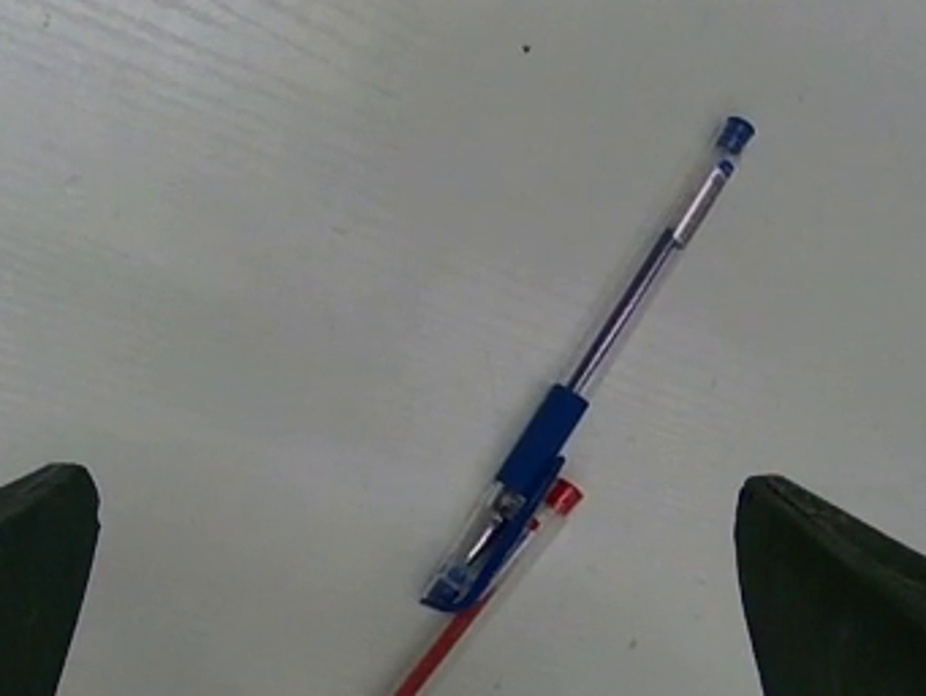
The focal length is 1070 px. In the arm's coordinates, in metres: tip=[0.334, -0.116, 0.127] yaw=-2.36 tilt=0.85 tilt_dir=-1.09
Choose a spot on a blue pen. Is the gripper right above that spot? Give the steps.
Blue pen: at (498, 523)
Spot straight below the gripper: (276, 404)
Error right in the picture ≈ 0.055 m
Error up in the picture ≈ -0.031 m
Picture right, in the arm's axes = (cos(yaw), sin(yaw)) = (cos(-2.36), sin(-2.36)) = (-0.710, -0.704)
Picture up, in the arm's axes = (-sin(yaw), cos(yaw)) = (0.704, -0.710)
Move = error right * picture right + error up * picture up = 0.055 * (-0.710, -0.704) + (-0.031) * (0.704, -0.710) = (-0.061, -0.017) m
Target = tip + move = (0.334, -0.116) + (-0.061, -0.017) = (0.273, -0.133) m
Distance to move = sqrt((-0.061)^2 + (-0.017)^2) = 0.063 m
Lined up (within 0.02 m)? 0.063 >= 0.02, so no
